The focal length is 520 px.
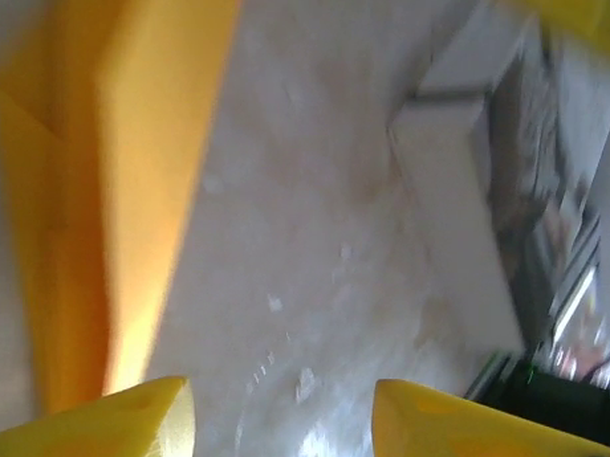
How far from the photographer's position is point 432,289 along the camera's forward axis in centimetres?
30.0

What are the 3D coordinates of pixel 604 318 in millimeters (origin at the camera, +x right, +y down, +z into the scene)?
(374, 112, 670)

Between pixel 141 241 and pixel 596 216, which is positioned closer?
pixel 141 241

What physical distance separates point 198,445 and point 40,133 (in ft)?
0.364

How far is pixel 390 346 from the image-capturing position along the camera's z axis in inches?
10.54

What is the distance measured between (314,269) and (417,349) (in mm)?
109

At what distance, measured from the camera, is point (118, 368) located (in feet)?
0.443

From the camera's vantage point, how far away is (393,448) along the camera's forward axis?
81 millimetres

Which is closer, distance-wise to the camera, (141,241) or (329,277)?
(141,241)

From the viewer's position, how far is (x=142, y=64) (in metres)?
0.128

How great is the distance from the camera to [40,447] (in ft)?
0.221

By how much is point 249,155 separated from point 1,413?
105 millimetres

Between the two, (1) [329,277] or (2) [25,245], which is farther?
(1) [329,277]

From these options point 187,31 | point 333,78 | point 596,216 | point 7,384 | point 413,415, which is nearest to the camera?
point 413,415

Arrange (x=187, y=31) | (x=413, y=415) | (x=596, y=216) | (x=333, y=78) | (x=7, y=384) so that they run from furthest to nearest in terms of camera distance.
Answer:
(x=596, y=216) → (x=333, y=78) → (x=187, y=31) → (x=7, y=384) → (x=413, y=415)

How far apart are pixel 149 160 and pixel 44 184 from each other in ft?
0.086

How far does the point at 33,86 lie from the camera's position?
0.120 metres

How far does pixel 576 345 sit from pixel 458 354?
29.6 cm

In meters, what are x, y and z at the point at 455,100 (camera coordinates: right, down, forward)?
(0.069, -0.059, 0.242)

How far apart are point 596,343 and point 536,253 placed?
1.252 ft

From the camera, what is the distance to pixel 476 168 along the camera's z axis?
0.771ft

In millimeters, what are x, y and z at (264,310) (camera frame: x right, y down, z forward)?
(-15, 30, 191)

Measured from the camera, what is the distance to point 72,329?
12.9 centimetres
